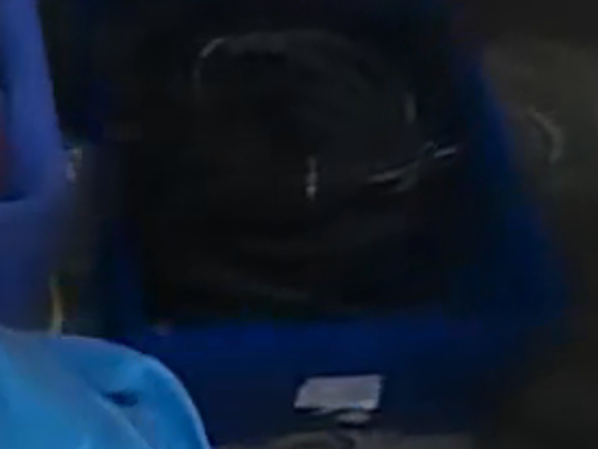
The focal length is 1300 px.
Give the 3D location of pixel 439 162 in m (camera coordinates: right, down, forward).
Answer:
(0.134, -0.060, 1.298)

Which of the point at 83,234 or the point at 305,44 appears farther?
the point at 305,44

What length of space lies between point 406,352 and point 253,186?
210 millimetres

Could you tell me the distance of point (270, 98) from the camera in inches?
51.04

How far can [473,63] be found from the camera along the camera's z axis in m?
1.41

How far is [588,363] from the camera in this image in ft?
4.63

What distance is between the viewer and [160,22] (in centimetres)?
157.8

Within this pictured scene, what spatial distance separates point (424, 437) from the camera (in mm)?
1367

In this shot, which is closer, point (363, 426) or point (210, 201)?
point (210, 201)

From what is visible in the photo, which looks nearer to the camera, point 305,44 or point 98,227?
point 98,227

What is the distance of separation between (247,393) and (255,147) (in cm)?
23.5

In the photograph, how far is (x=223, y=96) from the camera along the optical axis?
1.30 m

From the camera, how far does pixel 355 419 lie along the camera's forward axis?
4.427 feet

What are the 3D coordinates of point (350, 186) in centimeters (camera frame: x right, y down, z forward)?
(4.8, -3.6, 125.7)

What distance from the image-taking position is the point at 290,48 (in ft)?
4.34

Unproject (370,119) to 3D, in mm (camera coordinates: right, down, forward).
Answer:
(69, -103, 1297)

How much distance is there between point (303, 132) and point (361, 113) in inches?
2.60

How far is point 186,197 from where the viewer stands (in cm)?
123.8

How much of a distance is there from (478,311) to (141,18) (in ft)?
1.94

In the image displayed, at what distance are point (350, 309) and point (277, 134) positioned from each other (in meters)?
0.18

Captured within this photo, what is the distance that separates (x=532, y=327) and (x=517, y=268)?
2.23 inches
